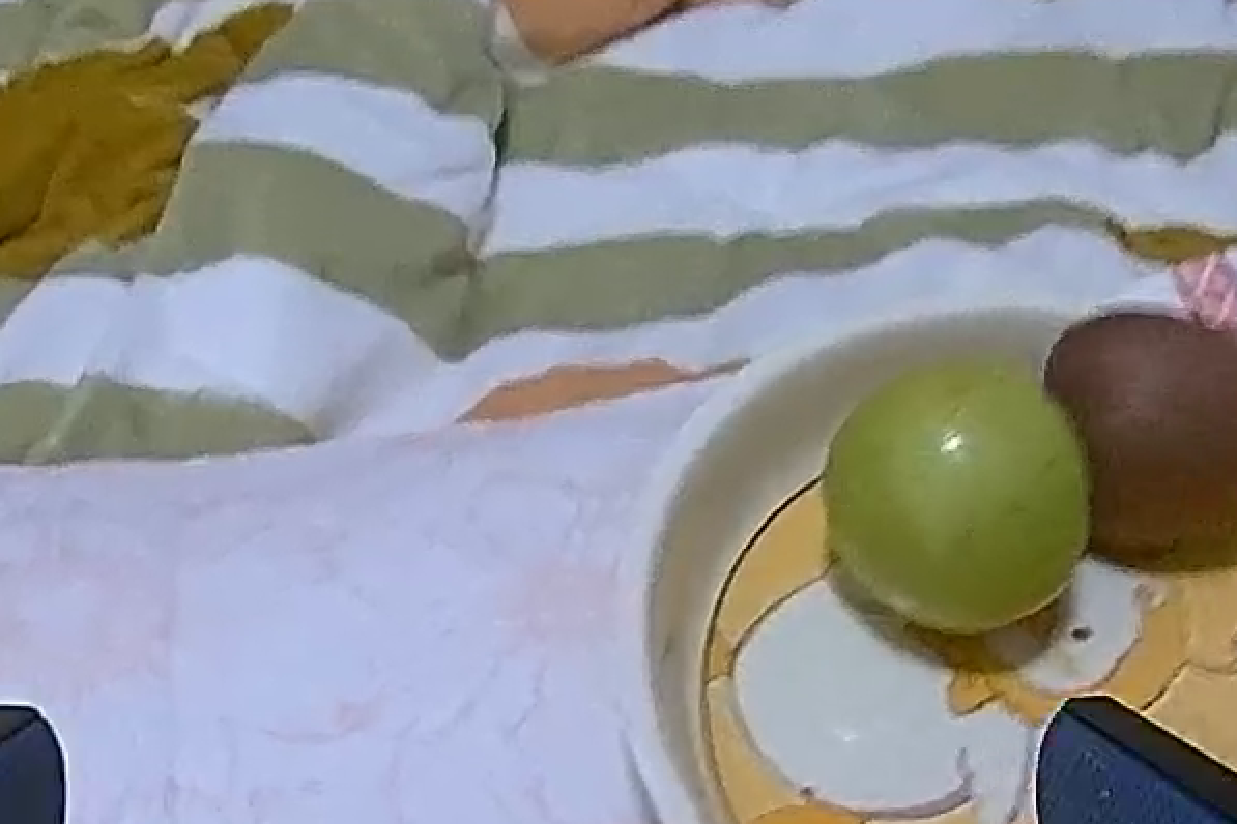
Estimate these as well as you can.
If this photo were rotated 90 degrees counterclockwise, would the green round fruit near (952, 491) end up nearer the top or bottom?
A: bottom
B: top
B
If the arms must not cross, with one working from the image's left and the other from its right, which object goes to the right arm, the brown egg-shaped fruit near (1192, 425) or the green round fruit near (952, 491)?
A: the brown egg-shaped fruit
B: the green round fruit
A
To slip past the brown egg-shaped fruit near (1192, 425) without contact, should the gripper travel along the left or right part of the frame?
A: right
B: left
B
